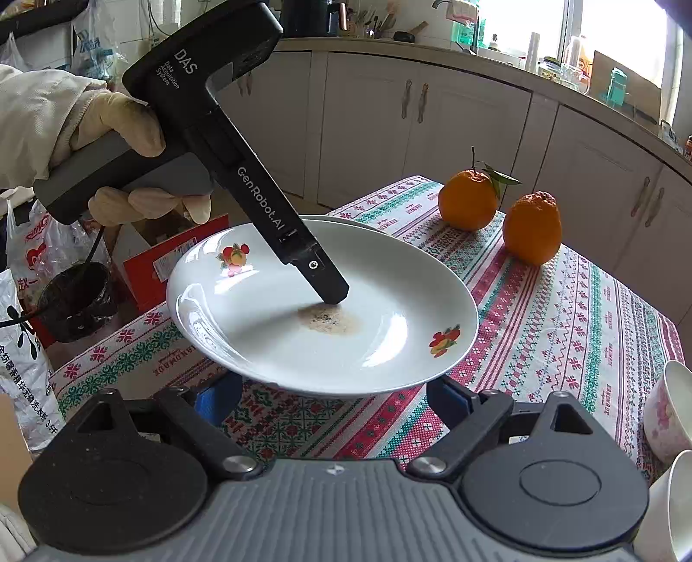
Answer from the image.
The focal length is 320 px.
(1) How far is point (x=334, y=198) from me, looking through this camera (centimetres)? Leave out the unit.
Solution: 134.2
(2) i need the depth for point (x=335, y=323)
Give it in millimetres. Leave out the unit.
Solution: 172
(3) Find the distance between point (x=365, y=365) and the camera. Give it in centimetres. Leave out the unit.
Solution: 14.9
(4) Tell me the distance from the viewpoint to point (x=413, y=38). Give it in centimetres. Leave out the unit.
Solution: 111.2
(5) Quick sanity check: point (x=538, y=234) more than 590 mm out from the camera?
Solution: no
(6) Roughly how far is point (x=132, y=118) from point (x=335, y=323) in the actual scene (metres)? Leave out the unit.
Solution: 0.162
